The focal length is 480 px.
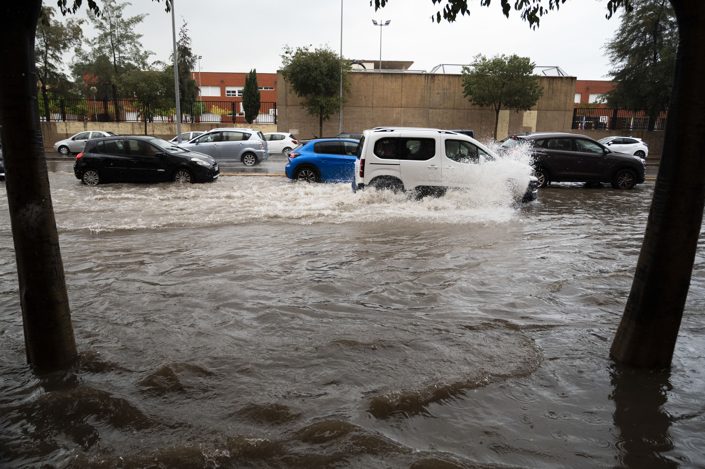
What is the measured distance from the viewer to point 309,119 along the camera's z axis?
34906 millimetres

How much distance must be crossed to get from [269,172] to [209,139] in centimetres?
402

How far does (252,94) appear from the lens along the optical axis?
45.4 meters

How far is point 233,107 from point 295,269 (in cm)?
3199

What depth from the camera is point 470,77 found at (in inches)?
1250

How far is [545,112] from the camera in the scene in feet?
114

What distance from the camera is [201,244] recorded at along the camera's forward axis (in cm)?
754

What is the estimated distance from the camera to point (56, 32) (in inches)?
1446

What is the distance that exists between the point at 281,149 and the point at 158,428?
78.7ft

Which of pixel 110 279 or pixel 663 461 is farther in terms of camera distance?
pixel 110 279

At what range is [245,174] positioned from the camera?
1758 cm

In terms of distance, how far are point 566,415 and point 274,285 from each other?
134 inches

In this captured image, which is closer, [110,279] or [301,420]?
[301,420]

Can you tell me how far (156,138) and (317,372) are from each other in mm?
13324

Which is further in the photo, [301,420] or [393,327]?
[393,327]

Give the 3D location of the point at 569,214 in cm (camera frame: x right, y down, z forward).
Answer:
(470, -42, 1049)

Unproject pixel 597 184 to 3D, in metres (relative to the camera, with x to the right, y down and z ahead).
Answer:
(7.99, -1.62, 15.77)

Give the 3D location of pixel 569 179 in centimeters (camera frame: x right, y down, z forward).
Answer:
(663, -167, 1480)

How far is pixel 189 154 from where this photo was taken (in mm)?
14828

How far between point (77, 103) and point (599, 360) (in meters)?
38.9

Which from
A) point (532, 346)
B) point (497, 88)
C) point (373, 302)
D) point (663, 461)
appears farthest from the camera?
point (497, 88)

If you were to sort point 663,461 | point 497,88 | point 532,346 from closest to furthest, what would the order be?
point 663,461
point 532,346
point 497,88

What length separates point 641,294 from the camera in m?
3.47
